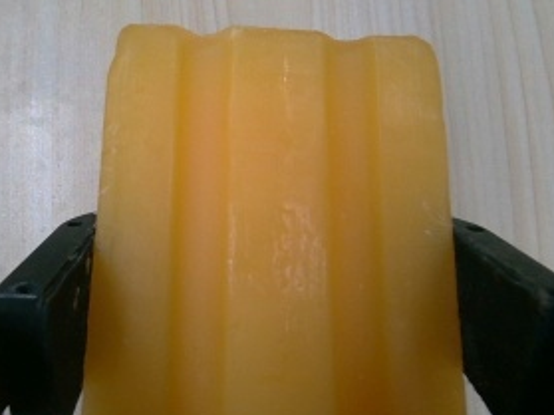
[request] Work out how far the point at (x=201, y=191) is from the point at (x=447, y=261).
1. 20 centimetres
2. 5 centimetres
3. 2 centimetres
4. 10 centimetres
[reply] 2
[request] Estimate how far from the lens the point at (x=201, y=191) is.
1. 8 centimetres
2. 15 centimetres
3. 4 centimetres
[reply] 1
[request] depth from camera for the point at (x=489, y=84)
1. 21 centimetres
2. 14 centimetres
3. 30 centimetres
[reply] 1
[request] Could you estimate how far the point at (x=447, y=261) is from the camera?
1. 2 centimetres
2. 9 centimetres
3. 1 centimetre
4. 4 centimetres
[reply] 2
